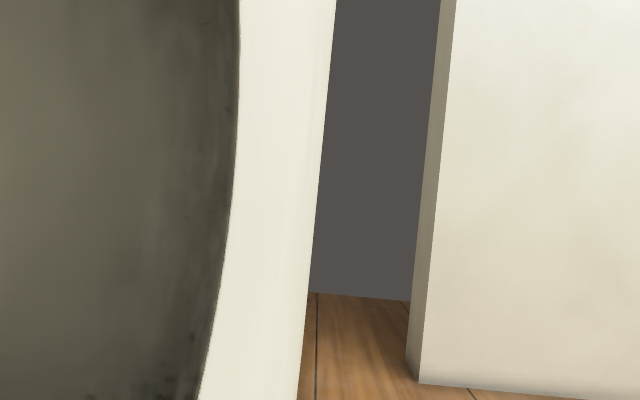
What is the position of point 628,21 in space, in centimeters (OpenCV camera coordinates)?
(56.6, -32.7, 64.3)

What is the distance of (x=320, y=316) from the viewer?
3.142 feet

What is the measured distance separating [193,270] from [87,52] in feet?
0.544

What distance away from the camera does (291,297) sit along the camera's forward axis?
0.094 m

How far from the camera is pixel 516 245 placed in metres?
0.645

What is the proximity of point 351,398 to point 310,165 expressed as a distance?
55.3cm

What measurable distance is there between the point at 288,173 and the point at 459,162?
65.1 centimetres

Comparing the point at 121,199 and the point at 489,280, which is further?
the point at 489,280

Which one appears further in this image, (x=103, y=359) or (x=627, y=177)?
(x=627, y=177)

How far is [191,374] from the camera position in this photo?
10.65 inches

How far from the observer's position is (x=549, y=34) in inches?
25.30

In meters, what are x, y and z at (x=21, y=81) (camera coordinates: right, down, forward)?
(-0.082, -0.033, 0.097)

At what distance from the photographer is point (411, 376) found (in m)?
0.670

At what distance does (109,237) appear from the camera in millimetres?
145

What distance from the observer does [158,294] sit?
197mm

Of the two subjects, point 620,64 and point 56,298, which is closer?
point 56,298

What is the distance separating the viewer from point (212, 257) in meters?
0.296

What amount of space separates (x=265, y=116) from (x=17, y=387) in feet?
0.435

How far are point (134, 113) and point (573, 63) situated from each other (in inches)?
30.05

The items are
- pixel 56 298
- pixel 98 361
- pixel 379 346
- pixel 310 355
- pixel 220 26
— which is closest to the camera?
pixel 56 298

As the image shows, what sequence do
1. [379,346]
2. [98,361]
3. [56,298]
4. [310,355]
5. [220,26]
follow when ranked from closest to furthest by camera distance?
1. [56,298]
2. [98,361]
3. [220,26]
4. [310,355]
5. [379,346]

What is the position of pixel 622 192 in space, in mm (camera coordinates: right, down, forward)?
(556, -14, 645)

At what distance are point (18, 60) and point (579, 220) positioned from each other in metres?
0.788
